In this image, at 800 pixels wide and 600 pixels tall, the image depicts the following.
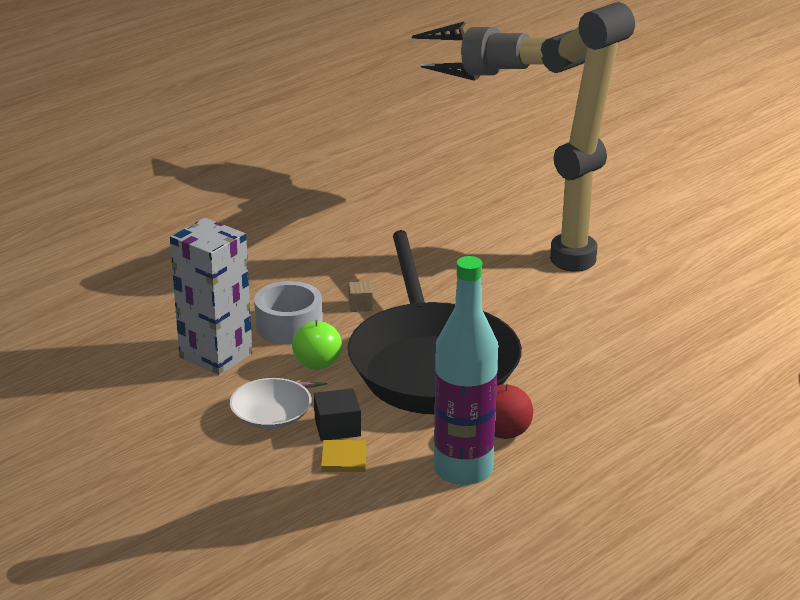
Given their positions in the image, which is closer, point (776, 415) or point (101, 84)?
point (776, 415)

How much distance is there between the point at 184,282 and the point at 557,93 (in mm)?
1114

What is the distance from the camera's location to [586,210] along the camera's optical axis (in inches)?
95.78

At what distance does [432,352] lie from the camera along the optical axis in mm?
2266

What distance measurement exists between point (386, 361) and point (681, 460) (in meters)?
0.441

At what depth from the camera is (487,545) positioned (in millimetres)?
1913

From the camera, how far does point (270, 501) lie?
1983mm

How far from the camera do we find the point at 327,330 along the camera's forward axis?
220.9cm

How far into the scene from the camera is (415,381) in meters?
2.203

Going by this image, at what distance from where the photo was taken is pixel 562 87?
307.1 centimetres

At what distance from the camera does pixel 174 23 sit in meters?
3.346

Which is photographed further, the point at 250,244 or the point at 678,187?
the point at 678,187

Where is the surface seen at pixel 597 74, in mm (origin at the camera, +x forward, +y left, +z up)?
(2295, -283, 323)

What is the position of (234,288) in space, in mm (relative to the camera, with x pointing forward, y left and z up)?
(2185, 226, 16)

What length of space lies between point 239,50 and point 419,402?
4.340 ft

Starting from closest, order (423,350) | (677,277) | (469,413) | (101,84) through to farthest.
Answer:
(469,413)
(423,350)
(677,277)
(101,84)

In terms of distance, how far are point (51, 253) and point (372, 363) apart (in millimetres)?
599

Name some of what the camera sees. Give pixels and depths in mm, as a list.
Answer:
- box (211, 295): 2156 mm
